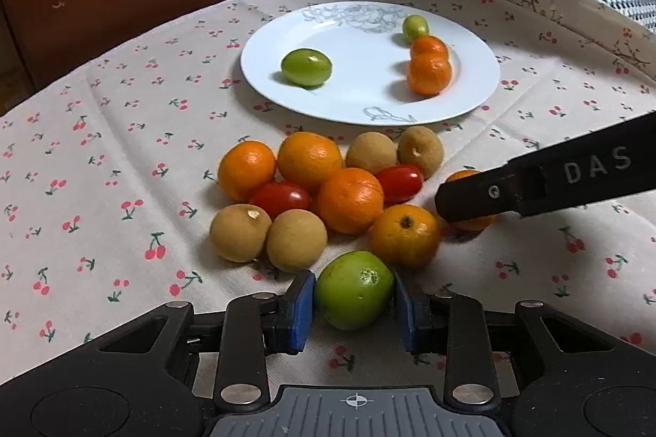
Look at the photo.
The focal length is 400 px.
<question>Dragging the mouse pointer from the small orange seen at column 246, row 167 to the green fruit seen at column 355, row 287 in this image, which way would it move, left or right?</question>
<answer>right</answer>
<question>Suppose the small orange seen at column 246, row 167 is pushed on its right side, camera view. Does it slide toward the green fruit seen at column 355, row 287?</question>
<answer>no</answer>
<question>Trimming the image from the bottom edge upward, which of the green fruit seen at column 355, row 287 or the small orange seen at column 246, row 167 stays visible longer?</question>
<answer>the small orange</answer>
